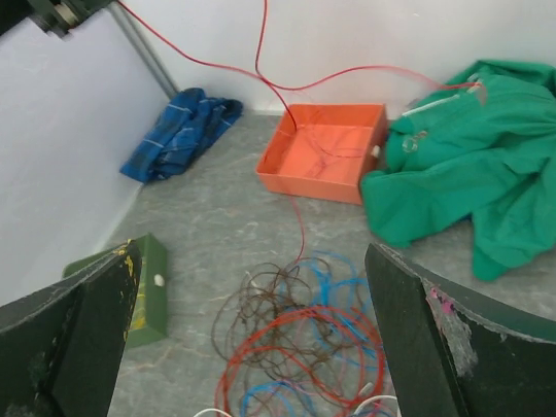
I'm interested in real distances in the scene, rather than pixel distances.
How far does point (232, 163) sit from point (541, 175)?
1.819ft

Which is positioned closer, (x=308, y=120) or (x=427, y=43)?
(x=427, y=43)

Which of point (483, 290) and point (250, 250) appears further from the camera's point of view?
point (250, 250)

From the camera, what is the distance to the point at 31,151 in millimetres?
749

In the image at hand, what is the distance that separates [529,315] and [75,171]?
2.958 feet

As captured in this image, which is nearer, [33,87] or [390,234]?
[390,234]

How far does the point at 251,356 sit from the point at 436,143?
407 mm

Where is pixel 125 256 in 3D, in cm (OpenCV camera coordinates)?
(-5.1, 1.6, 13.2)

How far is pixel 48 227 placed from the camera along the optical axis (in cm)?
80.6

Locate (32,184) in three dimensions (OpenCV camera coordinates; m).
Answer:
(-0.483, -0.046, 0.762)

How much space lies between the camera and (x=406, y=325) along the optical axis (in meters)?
0.113

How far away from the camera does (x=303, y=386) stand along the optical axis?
1.812ft

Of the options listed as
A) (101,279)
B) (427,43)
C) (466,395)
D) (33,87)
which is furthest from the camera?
(33,87)

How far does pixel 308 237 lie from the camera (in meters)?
0.690

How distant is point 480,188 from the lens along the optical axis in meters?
0.556

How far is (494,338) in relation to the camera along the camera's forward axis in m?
0.073

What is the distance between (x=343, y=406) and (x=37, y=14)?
1.720 ft

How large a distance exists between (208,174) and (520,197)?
57.4 centimetres

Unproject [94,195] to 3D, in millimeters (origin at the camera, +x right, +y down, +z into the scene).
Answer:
(-416, -30, 889)

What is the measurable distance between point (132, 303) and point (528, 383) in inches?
4.55

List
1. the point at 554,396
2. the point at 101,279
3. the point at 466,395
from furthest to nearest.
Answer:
the point at 101,279, the point at 466,395, the point at 554,396

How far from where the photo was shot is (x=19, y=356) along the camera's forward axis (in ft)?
0.236

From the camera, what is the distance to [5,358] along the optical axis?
68mm
